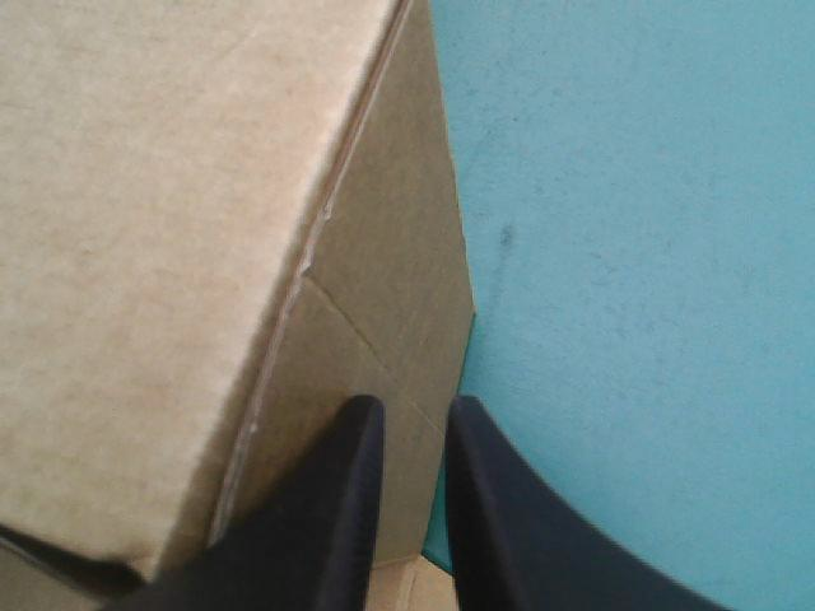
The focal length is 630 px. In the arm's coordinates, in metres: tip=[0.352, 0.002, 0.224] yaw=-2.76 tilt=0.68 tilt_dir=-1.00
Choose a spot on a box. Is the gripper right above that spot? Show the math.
Box: at (233, 245)
Going straight down, the gripper lands at: (459, 459)
Gap right in the picture ≈ -0.019 m
Gap up in the picture ≈ 0.024 m
Picture right, in the arm's axes = (cos(yaw), sin(yaw)) = (cos(-2.76), sin(-2.76)) = (-0.928, -0.372)
Picture up, in the arm's axes = (-sin(yaw), cos(yaw)) = (0.372, -0.928)
Move = gap right × picture right + gap up × picture up = -0.019 × (-0.928, -0.372) + 0.024 × (0.372, -0.928) = (0.027, -0.015) m
Goal = tip + move = (0.352, 0.002) + (0.027, -0.015) = (0.379, -0.013) m
Length of the move = √(0.027² + (-0.015)²) = 0.031 m
Lined up (within 0.02 m)? 0.031 ≥ 0.02, so no
